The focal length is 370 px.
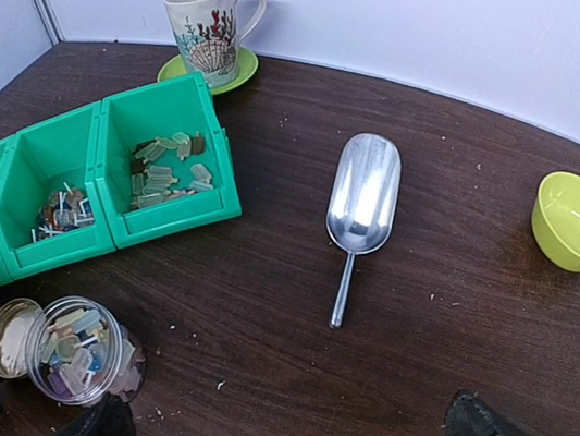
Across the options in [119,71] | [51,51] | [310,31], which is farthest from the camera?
[51,51]

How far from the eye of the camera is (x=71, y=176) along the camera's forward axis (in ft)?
1.326

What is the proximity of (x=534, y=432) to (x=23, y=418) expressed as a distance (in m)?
0.449

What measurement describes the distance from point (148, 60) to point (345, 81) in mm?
343

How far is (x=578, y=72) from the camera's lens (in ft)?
1.230

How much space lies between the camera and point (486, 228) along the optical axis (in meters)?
0.349

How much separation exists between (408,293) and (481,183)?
6.80 inches

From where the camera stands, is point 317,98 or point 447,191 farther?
point 317,98

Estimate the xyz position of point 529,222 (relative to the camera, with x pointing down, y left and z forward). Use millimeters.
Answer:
(5, -265, 351)

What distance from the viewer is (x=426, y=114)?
0.456 metres

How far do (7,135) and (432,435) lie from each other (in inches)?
27.74

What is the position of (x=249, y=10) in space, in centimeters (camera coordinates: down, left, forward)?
(-32.3, 6.1, 51.2)

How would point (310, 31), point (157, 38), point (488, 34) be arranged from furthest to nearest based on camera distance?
point (157, 38) > point (310, 31) > point (488, 34)

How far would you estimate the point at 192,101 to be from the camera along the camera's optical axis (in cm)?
40.5

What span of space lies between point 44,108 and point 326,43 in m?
0.484

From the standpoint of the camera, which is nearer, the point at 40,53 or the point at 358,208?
the point at 358,208

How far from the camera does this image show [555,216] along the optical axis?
333 millimetres

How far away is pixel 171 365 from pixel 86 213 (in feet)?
0.623

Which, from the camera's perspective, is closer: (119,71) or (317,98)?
(317,98)

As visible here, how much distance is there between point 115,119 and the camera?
14.91 inches

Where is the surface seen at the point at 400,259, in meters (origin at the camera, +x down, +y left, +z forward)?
(0.039, -0.103, 0.331)

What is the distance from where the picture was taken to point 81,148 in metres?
0.398

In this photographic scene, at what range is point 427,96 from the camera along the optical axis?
1.582 feet
